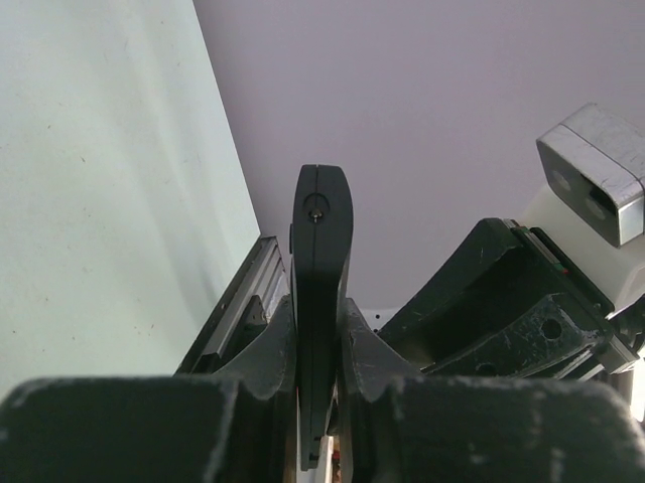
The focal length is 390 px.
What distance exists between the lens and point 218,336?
485 mm

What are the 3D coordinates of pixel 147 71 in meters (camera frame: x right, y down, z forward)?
(-0.192, -0.186, 0.420)

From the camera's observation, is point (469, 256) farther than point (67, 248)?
No

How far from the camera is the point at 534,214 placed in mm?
186

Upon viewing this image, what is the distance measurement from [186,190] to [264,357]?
41.7 cm

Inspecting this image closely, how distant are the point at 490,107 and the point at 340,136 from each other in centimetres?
26.2

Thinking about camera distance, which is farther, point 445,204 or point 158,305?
point 445,204

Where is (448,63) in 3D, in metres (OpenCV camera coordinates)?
(0.204, -0.300, 0.648)

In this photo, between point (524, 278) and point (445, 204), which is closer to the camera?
point (524, 278)

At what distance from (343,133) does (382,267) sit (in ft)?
0.926

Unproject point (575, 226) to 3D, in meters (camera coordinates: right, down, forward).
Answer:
(0.106, -0.008, 0.165)

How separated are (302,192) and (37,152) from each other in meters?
0.262

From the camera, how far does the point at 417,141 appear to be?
2.314 feet

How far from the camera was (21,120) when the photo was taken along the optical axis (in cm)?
25.5

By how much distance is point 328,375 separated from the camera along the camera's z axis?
0.098 metres

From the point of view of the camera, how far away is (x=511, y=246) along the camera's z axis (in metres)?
0.171

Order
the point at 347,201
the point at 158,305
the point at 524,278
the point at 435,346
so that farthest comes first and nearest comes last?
1. the point at 158,305
2. the point at 435,346
3. the point at 524,278
4. the point at 347,201

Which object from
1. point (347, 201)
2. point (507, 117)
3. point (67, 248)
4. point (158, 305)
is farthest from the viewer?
point (507, 117)

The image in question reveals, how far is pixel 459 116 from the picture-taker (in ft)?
2.232

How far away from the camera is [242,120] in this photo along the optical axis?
71.7cm

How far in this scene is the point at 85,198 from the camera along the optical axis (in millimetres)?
299

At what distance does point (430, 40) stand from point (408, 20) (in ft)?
0.158

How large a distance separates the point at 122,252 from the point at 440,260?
61.9cm
